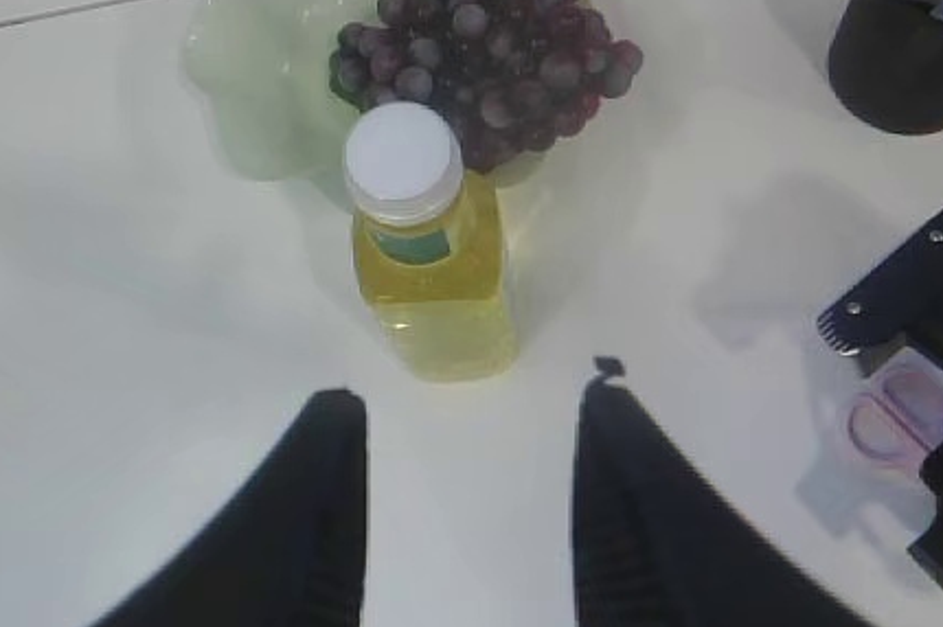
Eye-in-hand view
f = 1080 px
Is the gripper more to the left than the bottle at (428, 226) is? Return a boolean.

False

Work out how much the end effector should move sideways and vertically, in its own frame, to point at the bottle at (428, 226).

You'd move 1.2 centimetres to the left and 7.9 centimetres down.

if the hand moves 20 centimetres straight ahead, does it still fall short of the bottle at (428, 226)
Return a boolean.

True

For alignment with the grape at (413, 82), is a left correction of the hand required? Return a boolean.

True

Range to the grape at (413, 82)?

The depth is 53.7 centimetres.

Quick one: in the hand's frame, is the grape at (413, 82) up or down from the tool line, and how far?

For the arm to point straight at the grape at (413, 82), its up/down shift in the end effector's frame is 7.1 centimetres down.

